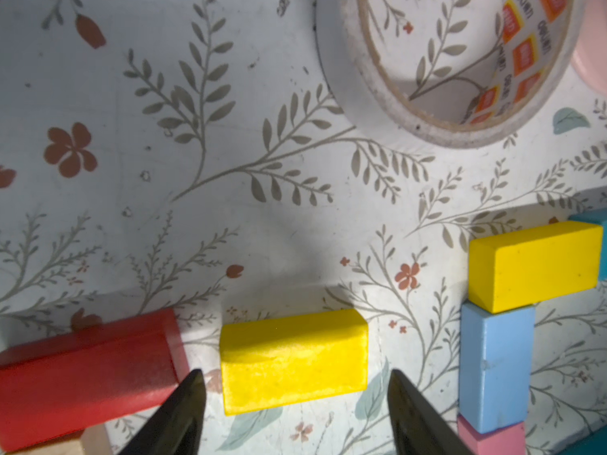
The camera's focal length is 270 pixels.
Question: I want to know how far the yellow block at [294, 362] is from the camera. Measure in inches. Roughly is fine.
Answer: Around 4in.

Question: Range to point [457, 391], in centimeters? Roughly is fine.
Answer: 15cm.

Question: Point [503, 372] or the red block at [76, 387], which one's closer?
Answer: The red block at [76, 387] is the nearer one.

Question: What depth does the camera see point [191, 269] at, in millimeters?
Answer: Depth: 105mm.

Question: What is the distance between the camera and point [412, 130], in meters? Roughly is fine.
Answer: Point [412, 130] sits about 0.09m away.

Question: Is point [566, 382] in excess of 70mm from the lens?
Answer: Yep.

